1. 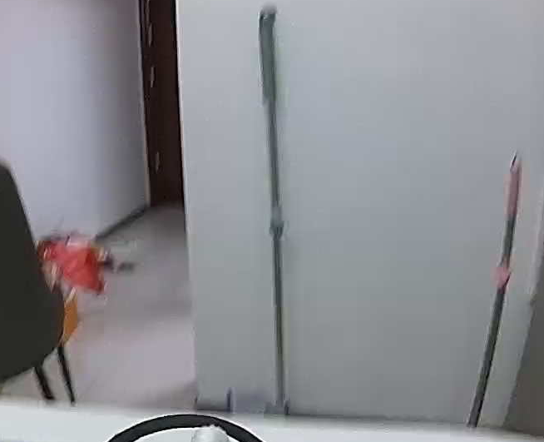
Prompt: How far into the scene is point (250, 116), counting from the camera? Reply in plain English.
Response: Approximately 1.29 metres.

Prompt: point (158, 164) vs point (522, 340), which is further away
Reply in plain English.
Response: Point (158, 164) is the more distant one.

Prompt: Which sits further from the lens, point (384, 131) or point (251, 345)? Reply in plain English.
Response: It's point (251, 345).

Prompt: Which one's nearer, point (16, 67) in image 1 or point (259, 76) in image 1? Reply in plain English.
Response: Point (259, 76) in image 1 is in front.

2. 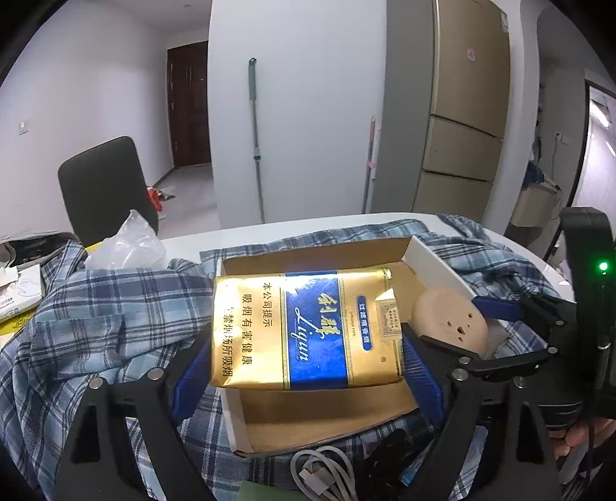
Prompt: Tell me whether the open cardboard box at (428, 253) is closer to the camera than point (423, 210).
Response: Yes.

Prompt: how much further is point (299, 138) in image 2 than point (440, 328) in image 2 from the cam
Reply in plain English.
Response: It's 1.01 metres farther away.

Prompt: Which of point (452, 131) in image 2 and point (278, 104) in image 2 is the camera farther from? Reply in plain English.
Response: point (278, 104) in image 2

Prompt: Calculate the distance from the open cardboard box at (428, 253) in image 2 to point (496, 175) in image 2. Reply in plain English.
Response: Approximately 1.38 metres.

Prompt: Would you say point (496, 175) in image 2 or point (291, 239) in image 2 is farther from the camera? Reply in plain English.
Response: That's point (496, 175) in image 2.

